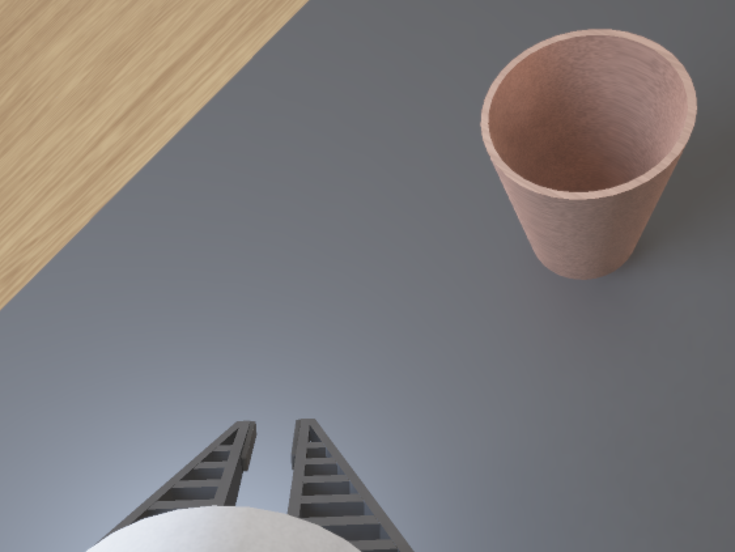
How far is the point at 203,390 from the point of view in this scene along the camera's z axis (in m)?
0.379

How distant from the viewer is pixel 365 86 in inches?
16.86

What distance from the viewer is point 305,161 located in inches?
16.55

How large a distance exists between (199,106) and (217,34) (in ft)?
0.740

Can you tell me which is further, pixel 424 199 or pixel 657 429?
pixel 424 199

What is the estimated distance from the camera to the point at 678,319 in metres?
0.310

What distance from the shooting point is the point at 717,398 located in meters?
0.292

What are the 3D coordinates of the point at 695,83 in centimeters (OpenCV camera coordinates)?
(19.0, -11.2, 35.4)

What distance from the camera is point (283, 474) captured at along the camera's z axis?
34.4cm

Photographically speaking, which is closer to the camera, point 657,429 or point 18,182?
point 657,429

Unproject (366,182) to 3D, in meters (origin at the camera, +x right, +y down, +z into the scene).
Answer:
(-0.001, -0.061, 0.398)

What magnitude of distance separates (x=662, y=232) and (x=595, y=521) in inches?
5.99

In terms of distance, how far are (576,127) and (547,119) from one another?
1.8cm

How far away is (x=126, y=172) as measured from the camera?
4.904ft

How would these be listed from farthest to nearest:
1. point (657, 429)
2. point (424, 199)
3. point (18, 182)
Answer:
point (18, 182), point (424, 199), point (657, 429)

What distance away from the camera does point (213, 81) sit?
1517 millimetres

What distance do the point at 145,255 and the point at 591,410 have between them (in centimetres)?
30.8

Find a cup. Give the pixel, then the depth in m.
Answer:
(587, 143), 0.311 m
